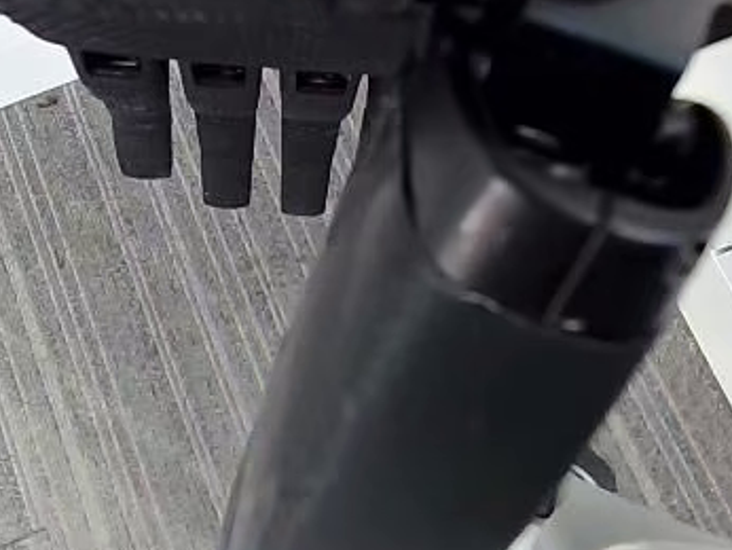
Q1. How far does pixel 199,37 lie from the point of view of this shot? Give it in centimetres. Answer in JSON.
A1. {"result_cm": 7.2}

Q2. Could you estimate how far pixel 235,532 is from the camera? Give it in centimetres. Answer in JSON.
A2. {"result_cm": 8.6}

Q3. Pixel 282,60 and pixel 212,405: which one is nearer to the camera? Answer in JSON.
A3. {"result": "pixel 282,60"}

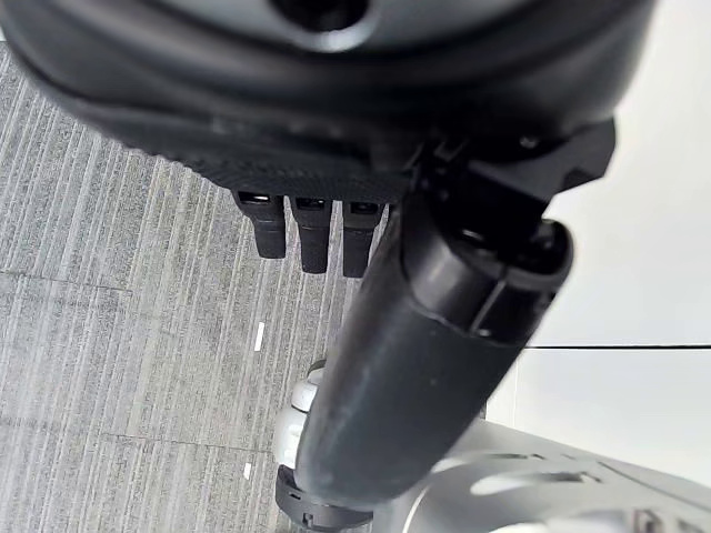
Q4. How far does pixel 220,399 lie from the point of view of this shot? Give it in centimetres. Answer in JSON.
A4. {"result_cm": 58.9}

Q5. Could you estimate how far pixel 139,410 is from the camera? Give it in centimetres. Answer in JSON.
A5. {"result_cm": 56.9}

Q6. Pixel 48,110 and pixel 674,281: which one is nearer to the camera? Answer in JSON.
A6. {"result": "pixel 674,281"}

